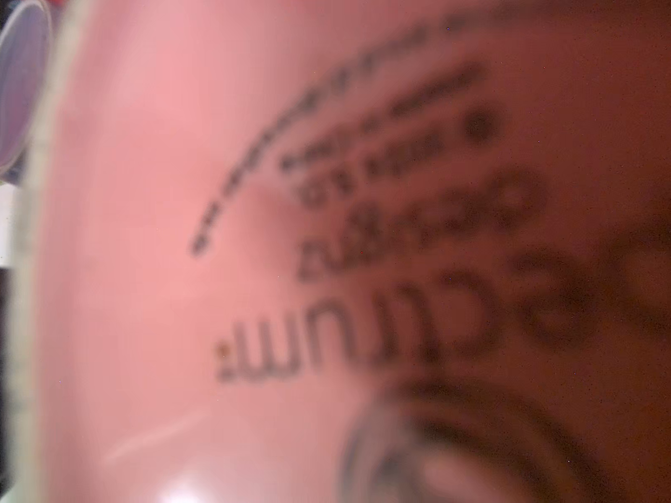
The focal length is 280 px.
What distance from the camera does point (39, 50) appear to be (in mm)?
100

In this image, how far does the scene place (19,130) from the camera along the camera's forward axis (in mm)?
101

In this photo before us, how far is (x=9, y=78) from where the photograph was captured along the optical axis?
11.0 cm

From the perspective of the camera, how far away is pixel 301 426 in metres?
0.06

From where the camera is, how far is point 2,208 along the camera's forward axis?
0.998 feet

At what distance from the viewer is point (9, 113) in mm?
108
